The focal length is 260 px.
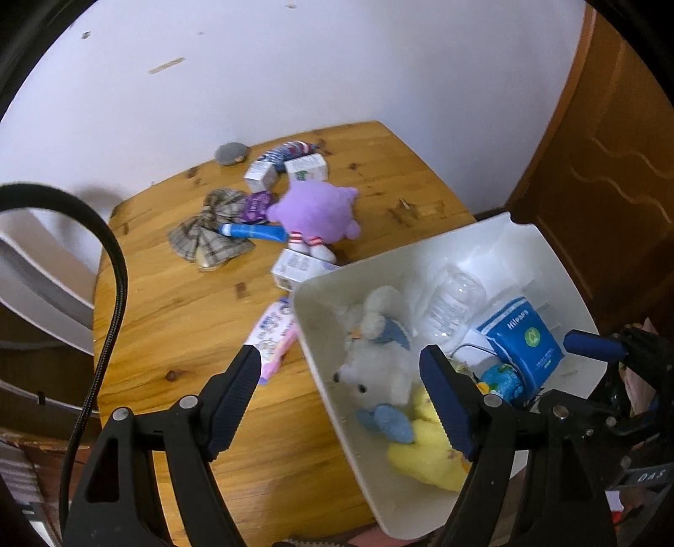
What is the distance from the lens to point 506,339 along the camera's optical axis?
25.6 centimetres

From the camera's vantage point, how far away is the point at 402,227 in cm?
38.3

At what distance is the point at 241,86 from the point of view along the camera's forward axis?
0.38 metres

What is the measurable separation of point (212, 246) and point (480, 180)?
105.4 centimetres

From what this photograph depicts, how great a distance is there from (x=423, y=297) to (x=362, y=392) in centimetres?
14.8

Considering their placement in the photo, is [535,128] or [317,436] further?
[535,128]

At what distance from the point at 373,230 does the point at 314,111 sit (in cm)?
34.8

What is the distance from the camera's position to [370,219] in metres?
0.39

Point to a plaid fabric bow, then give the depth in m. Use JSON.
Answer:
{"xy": [208, 233], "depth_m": 0.334}

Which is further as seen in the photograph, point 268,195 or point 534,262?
point 268,195

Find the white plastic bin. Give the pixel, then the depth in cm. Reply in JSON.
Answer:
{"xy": [535, 261], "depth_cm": 27.0}

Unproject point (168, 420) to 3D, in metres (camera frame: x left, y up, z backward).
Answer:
(0.052, -0.043, -0.059)

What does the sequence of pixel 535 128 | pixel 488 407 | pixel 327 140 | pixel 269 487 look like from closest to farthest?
1. pixel 488 407
2. pixel 269 487
3. pixel 327 140
4. pixel 535 128

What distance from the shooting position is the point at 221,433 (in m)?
0.07

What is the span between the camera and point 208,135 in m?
0.44

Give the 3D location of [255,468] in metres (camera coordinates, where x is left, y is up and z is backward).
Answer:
(0.092, -0.204, -0.220)

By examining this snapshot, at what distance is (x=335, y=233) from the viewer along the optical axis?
0.32 meters

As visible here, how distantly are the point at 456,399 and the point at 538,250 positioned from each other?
30.4 cm

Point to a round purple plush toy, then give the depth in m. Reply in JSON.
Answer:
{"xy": [314, 208], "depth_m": 0.311}

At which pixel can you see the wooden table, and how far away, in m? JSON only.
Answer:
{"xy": [177, 319], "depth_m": 0.306}

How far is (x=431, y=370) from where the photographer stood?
0.313 ft

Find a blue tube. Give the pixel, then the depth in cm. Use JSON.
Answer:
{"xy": [253, 230], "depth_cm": 34.9}
